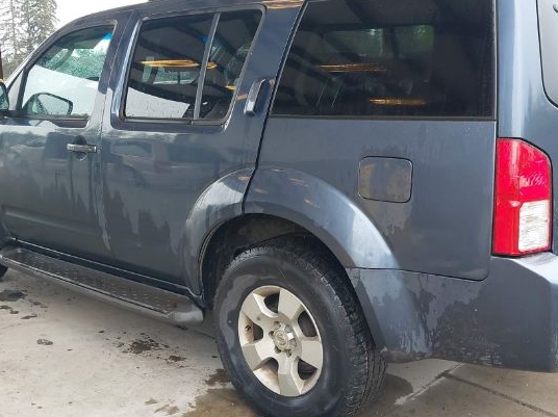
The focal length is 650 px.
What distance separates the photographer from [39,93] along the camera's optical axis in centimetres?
380

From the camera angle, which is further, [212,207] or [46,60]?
[46,60]

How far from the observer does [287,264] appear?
2546 mm

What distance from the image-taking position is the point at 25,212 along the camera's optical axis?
3849 millimetres

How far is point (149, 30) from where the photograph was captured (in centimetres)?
323

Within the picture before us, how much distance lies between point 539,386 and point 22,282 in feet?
11.2

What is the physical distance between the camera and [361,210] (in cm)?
237

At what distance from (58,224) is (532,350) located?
101 inches

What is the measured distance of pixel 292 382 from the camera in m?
2.67

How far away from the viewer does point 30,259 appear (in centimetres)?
387

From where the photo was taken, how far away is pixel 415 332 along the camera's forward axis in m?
2.34

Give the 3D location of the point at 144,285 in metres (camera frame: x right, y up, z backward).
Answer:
(-0.67, -0.38, -3.26)

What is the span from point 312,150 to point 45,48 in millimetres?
2124

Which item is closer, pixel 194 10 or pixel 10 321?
pixel 194 10

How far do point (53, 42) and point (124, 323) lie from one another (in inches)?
66.5

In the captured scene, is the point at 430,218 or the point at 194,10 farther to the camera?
the point at 194,10

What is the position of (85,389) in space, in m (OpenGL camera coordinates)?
(-0.90, -0.85, -3.11)

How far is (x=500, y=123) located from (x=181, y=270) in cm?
162

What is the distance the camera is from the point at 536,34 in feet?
7.07

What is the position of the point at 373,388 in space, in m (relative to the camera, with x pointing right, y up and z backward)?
(0.37, -0.70, -2.56)

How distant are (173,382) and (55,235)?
1.15 meters

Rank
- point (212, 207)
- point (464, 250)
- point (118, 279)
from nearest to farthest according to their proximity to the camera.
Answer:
point (464, 250)
point (212, 207)
point (118, 279)

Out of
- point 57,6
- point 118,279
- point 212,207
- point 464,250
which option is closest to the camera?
point 464,250
